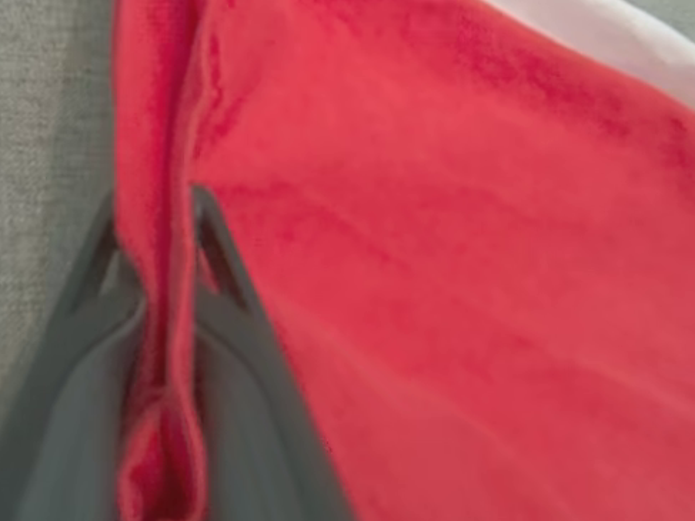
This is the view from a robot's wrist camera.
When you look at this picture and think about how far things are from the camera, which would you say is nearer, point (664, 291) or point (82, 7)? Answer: Point (82, 7)
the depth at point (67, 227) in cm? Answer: 11 cm
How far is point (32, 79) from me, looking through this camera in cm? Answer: 12 cm
